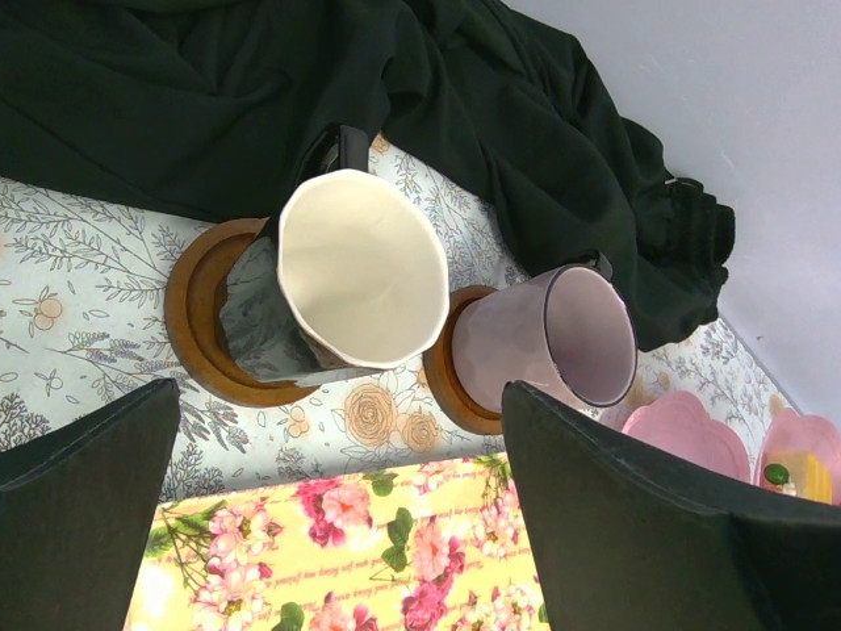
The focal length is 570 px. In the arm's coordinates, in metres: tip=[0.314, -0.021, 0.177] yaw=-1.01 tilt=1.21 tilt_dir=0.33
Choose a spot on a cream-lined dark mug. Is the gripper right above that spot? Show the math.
Cream-lined dark mug: pixel (333, 312)
Going straight down, the gripper lands at: (171, 434)
Offset right in the picture ≈ 0.073 m
Offset up in the picture ≈ 0.067 m
Picture right, in the arm's axes = (cos(yaw), sin(yaw)) = (cos(-1.01), sin(-1.01)) = (0.532, -0.847)
Picture up, in the arm's axes = (-sin(yaw), cos(yaw)) = (0.847, 0.532)
Move = offset right × picture right + offset up × picture up = 0.073 × (0.532, -0.847) + 0.067 × (0.847, 0.532) = (0.096, -0.026) m
Target = tip + move = (0.314, -0.021) + (0.096, -0.026) = (0.410, -0.047) m
Length of the move = √(0.096² + (-0.026)²) = 0.099 m
Lined up (within 0.02 m)? 0.099 ≥ 0.02, so no
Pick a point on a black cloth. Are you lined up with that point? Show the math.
Black cloth: pixel (108, 99)
Going straight down, the gripper lands at: (171, 434)
Offset right in the picture ≈ -0.053 m
Offset up in the picture ≈ 0.160 m
Picture right, in the arm's axes = (cos(yaw), sin(yaw)) = (cos(-1.01), sin(-1.01)) = (0.532, -0.847)
Picture up, in the arm's axes = (-sin(yaw), cos(yaw)) = (0.847, 0.532)
Move = offset right × picture right + offset up × picture up = -0.053 × (0.532, -0.847) + 0.160 × (0.847, 0.532) = (0.107, 0.130) m
Target = tip + move = (0.314, -0.021) + (0.107, 0.130) = (0.421, 0.109) m
Length of the move = √(0.107² + 0.130²) = 0.168 m
Lined up (within 0.02 m)? 0.168 ≥ 0.02, so no
